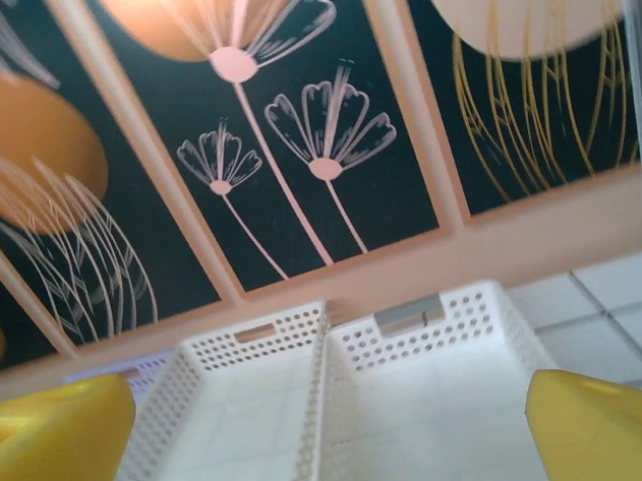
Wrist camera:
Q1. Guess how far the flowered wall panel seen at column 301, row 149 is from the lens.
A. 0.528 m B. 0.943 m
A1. A.

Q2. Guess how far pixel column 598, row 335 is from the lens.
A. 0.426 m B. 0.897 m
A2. A.

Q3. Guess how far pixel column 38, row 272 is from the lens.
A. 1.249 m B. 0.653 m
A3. B.

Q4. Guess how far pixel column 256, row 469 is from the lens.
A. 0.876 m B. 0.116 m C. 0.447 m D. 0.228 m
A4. C.

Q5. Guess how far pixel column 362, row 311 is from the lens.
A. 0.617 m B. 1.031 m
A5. A.

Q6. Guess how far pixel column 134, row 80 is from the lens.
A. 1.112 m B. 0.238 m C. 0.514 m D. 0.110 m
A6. C.

